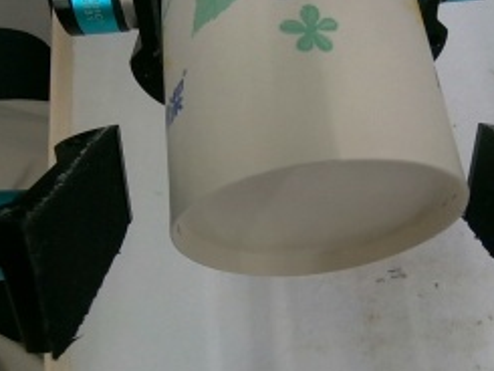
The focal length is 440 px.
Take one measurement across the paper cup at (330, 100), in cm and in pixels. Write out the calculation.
Real size ≈ 4.5 cm
Edges: (165, 105), (441, 97)
Apparent size = sqrt((441 - 165)^2 + (105 - 97)^2) = 276 px
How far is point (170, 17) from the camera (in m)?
0.076
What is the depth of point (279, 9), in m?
0.063
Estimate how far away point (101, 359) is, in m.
0.201
